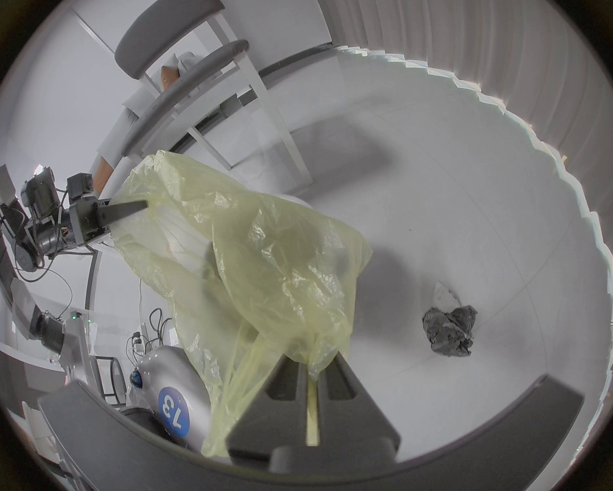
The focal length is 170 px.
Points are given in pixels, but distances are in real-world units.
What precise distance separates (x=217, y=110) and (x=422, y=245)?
5.728ft

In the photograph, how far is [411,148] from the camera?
469 millimetres

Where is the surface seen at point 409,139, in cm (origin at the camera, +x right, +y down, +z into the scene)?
(36.4, -37.4, 48.3)

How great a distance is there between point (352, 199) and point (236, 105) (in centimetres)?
157.1

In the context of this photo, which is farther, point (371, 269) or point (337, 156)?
point (337, 156)

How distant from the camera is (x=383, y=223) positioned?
422 mm

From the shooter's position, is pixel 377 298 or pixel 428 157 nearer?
pixel 377 298

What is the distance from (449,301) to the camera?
26.9cm

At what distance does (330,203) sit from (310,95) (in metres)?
0.858

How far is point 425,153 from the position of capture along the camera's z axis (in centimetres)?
44.5

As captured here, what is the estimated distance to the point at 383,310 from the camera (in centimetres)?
35.4

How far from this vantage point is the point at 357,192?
0.480 m

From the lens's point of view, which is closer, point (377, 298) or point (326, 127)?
point (377, 298)

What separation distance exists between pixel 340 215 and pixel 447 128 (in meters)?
0.572

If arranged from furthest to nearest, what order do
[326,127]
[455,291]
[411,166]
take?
[326,127] → [411,166] → [455,291]

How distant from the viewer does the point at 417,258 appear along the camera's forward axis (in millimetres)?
363

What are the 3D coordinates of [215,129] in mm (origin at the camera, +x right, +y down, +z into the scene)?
(-757, -965, 1146)

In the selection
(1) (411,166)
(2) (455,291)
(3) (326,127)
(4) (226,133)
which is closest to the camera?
(2) (455,291)

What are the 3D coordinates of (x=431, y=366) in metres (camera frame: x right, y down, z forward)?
(0.279, 0.270, 0.272)

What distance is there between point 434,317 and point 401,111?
2.579ft

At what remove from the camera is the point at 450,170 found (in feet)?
1.302

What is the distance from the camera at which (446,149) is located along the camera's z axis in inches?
16.62

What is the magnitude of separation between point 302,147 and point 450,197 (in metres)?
0.567
